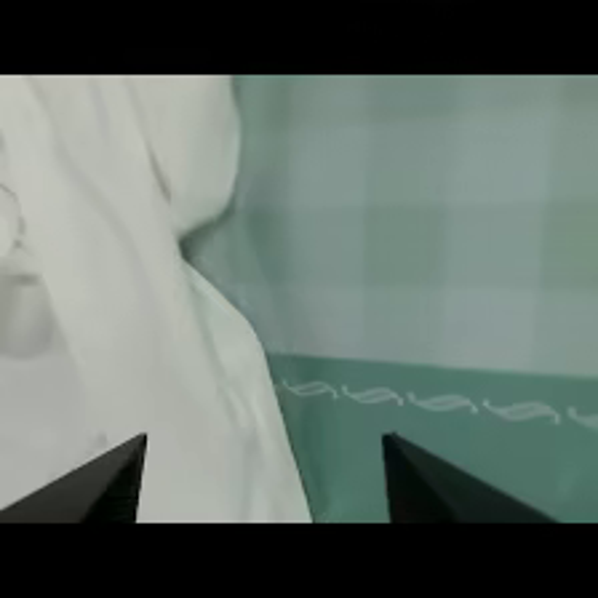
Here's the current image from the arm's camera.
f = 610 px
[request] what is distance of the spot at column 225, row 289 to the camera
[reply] About 35.3 centimeters.
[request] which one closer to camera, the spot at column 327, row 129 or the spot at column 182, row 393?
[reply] The closer one is the spot at column 327, row 129.
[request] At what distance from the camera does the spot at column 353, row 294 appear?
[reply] It's 31.5 centimeters away.
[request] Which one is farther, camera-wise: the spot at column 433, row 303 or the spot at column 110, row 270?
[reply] The spot at column 110, row 270 is deeper.
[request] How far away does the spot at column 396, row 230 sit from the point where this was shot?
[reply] Its depth is about 29.5 centimeters.
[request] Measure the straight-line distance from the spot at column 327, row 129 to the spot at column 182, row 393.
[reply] I get 17.2 centimeters.
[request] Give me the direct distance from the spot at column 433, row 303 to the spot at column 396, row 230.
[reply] Somewhere around 3.9 centimeters.
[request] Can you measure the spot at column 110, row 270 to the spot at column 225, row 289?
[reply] Close to 7.7 centimeters.
